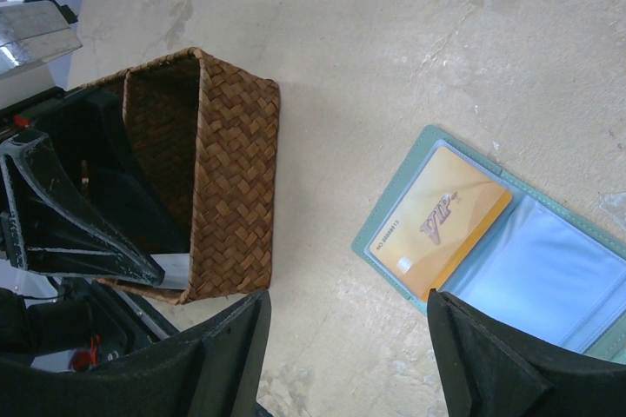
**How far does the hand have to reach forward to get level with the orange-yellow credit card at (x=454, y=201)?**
9.1 centimetres

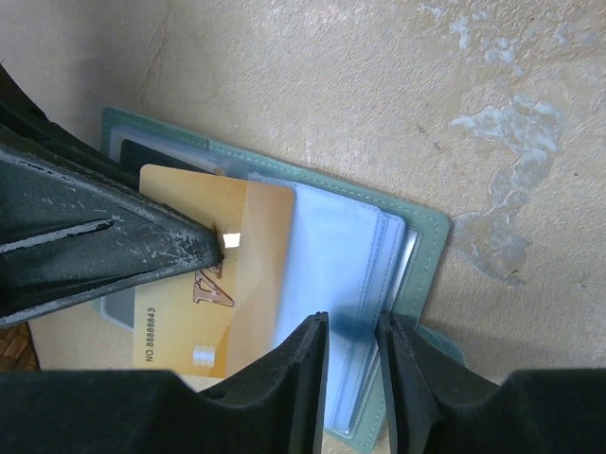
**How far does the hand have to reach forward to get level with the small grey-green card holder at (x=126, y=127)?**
8.5 centimetres

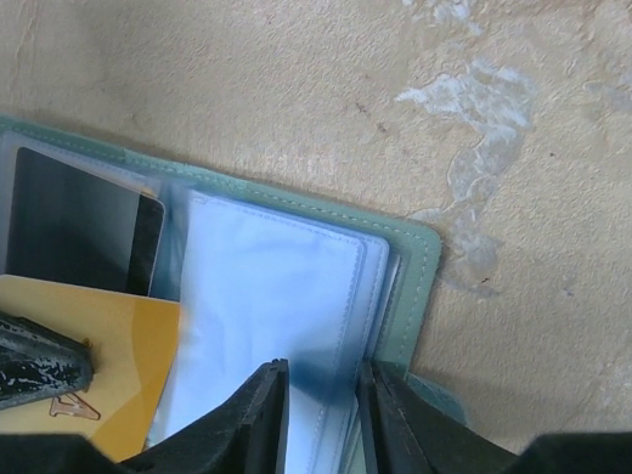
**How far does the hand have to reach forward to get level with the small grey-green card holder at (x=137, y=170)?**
6.1 centimetres

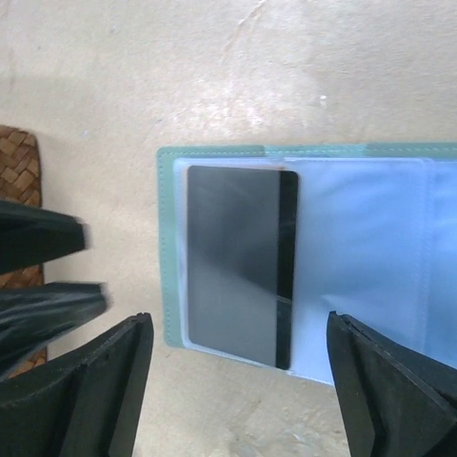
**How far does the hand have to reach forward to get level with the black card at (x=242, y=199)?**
5.6 centimetres

